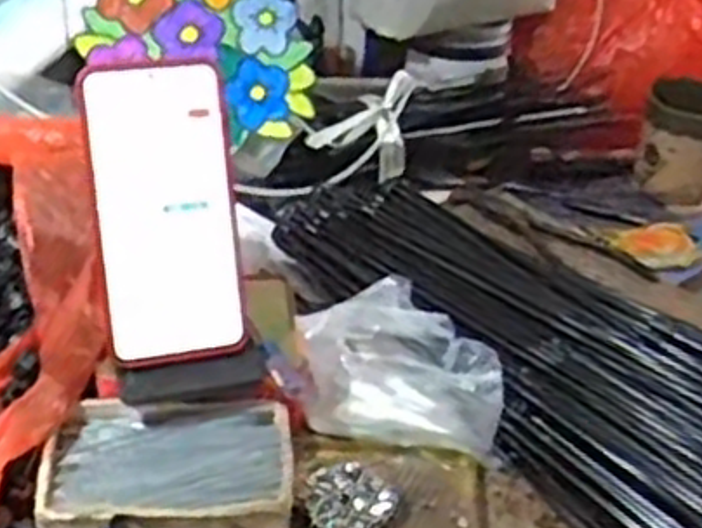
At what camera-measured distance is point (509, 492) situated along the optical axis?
636 millimetres

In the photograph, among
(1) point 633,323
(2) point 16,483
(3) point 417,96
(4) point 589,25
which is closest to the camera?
(2) point 16,483

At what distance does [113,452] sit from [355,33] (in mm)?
533

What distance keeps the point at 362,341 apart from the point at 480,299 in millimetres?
86

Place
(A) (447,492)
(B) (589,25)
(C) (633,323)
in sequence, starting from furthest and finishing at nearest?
1. (B) (589,25)
2. (C) (633,323)
3. (A) (447,492)

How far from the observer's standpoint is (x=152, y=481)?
1.945ft

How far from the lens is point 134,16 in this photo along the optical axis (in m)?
0.786

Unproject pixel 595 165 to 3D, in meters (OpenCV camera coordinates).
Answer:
(0.234, -0.094, 1.052)

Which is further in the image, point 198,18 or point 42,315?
point 198,18

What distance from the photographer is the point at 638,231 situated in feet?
3.296

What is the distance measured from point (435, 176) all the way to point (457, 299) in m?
0.247

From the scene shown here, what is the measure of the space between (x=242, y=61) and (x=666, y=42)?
415mm

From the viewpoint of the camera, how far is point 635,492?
0.596 m

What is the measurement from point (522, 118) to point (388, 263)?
0.863ft

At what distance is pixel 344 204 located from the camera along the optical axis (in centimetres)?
79.7

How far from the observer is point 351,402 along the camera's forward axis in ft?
2.239

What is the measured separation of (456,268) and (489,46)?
31.8 centimetres

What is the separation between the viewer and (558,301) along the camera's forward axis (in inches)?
28.91

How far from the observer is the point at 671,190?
3.391 feet

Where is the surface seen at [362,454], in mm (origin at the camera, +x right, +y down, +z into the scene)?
(7, 112, 654)

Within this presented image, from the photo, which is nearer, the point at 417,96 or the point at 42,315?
the point at 42,315

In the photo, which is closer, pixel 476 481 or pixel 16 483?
pixel 16 483

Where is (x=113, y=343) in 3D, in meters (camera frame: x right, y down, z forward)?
(-0.130, 0.043, 0.607)
